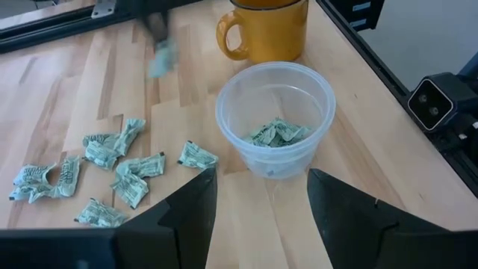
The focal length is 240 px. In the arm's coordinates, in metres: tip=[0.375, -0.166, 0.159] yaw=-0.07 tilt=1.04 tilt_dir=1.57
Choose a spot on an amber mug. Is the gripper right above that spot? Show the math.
Amber mug: at (271, 19)
Where the gripper would land: (269, 257)
Error right in the picture ≈ 0.022 m
Error up in the picture ≈ 0.250 m
Picture right, in the arm's axes = (cos(yaw), sin(yaw)) = (cos(-0.07), sin(-0.07)) = (0.998, -0.070)
Picture up, in the arm's axes = (-sin(yaw), cos(yaw)) = (0.070, 0.998)
Move = error right · picture right + error up · picture up = 0.022 · (0.998, -0.070) + 0.250 · (0.070, 0.998) = (0.039, 0.248) m
Goal = tip + move = (0.375, -0.166) + (0.039, 0.248) = (0.414, 0.082) m
Length of the move = √(0.039² + 0.248²) = 0.251 m
Lined up (within 0.02 m)? 0.251 ≥ 0.02, so no
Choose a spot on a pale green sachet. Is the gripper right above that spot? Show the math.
Pale green sachet: at (196, 158)
Where the gripper would land: (269, 257)
Error right in the picture ≈ -0.079 m
Error up in the picture ≈ 0.107 m
Picture right, in the arm's axes = (cos(yaw), sin(yaw)) = (cos(-0.07), sin(-0.07)) = (0.998, -0.070)
Picture up, in the arm's axes = (-sin(yaw), cos(yaw)) = (0.070, 0.998)
Move = error right · picture right + error up · picture up = -0.079 · (0.998, -0.070) + 0.107 · (0.070, 0.998) = (-0.071, 0.112) m
Goal = tip + move = (0.375, -0.166) + (-0.071, 0.112) = (0.304, -0.054) m
Length of the move = √((-0.071)² + 0.112²) = 0.133 m
Lined up (within 0.02 m)? 0.133 ≥ 0.02, so no
